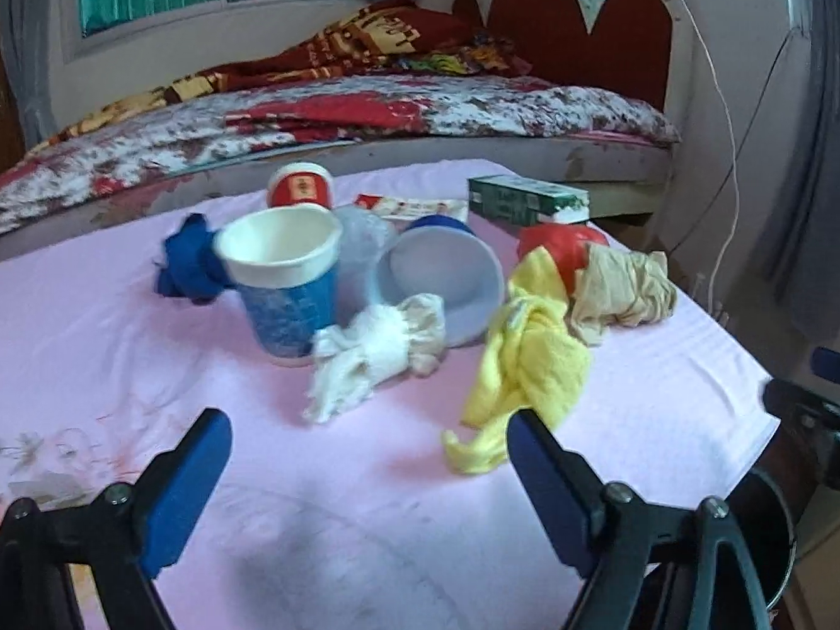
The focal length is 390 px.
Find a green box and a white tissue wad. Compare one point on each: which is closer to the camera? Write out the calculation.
Green box: at (529, 198), depth: about 32.0 cm
White tissue wad: at (371, 365), depth: about 20.7 cm
Compare the depths: 20.7 < 32.0
Closer: white tissue wad
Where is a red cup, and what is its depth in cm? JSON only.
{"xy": [300, 187], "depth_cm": 34.5}
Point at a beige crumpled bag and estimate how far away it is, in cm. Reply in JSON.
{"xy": [623, 283], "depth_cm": 22.9}
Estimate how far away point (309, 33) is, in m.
1.549
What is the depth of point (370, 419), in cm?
21.0
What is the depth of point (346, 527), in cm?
16.0
